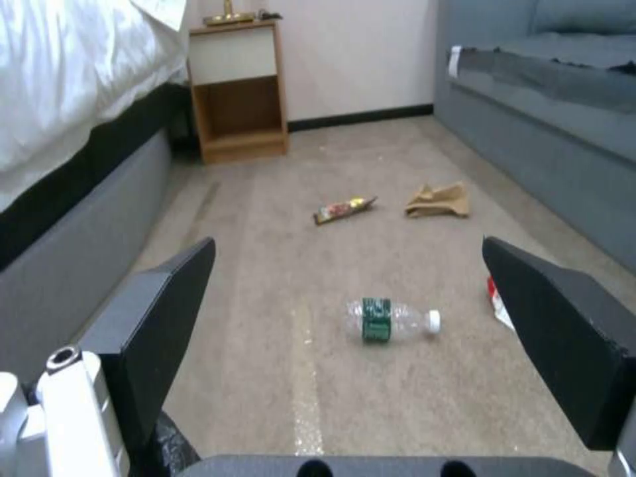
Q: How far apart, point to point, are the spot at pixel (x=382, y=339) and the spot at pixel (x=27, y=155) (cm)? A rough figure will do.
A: 68 cm
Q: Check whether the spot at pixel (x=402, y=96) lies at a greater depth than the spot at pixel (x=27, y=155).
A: Yes
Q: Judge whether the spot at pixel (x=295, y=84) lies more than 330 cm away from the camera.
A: No
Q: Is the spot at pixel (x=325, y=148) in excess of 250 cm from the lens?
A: No
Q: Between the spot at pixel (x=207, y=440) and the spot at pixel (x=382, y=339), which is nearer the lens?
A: The spot at pixel (x=207, y=440)
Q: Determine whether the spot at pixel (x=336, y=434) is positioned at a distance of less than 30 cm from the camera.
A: No
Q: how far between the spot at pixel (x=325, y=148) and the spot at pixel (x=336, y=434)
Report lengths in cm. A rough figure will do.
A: 118 cm
